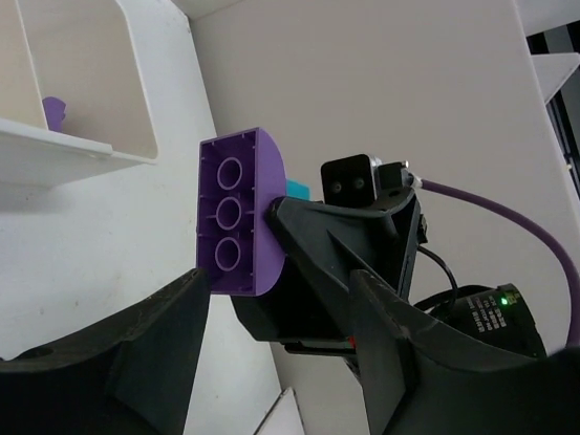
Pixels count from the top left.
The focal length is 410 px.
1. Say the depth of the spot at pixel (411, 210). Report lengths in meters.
0.241 m
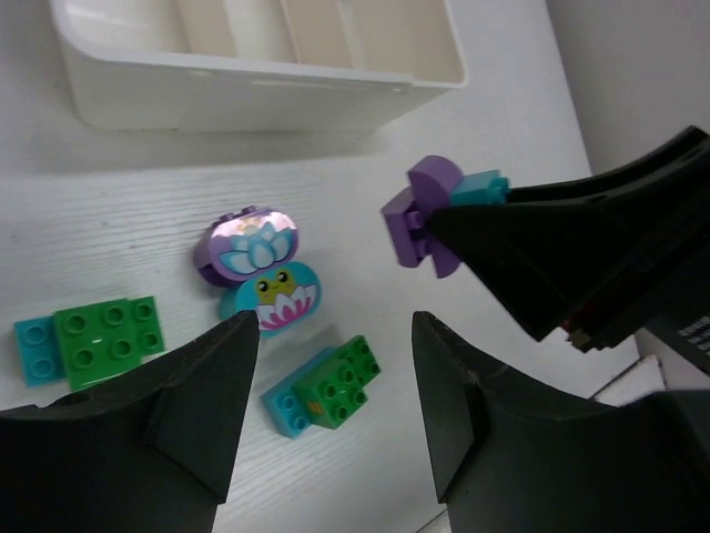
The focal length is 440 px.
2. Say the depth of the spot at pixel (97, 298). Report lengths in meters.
0.246 m
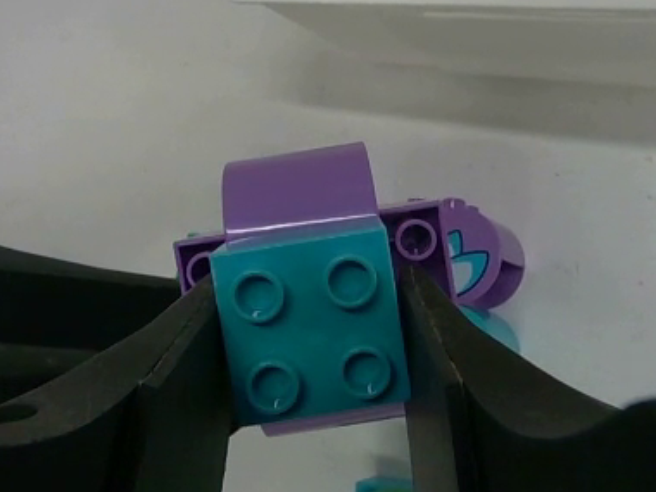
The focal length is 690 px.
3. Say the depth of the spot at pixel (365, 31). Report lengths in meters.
0.275 m
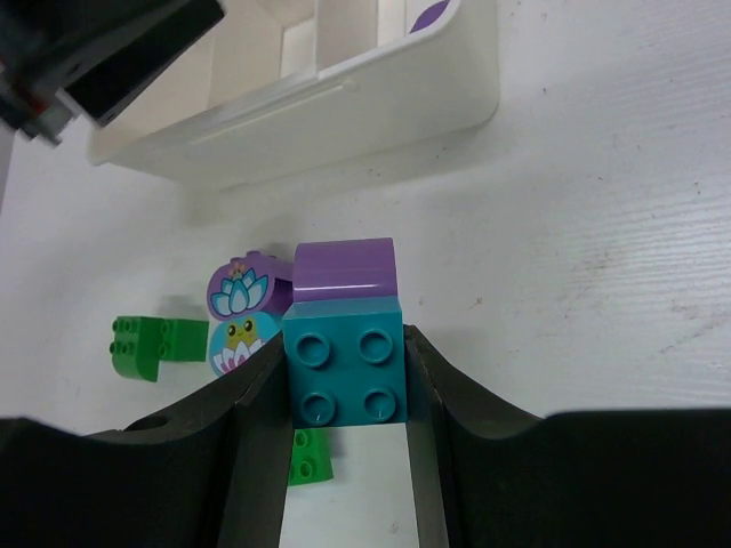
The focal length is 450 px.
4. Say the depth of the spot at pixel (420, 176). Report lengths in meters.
0.270 m
